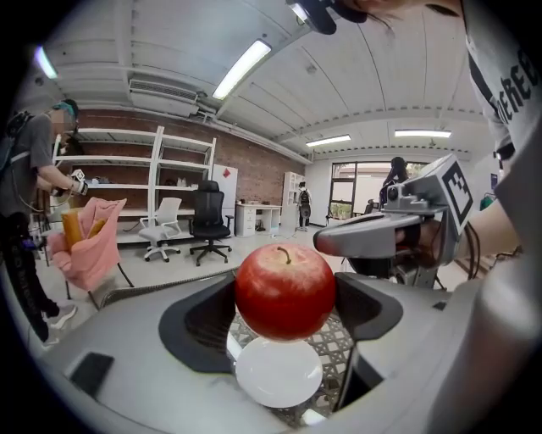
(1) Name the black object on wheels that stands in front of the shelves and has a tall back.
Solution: It is an office chair.
(2) How far does the camera sit from the red apple @ [285, 290]?
Solution: 0.08 metres.
(3) Let me know the depth of point [351, 289].
Solution: 0.08 metres.
(4) Estimate the distance from the camera to point [264, 125].
Solution: 2.64 metres.
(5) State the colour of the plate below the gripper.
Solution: The plate is white.
(6) Measure how far point [283, 164] and the red apple @ [285, 290] are from each other.
Solution: 4.01 metres.
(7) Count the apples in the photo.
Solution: There is one apple.
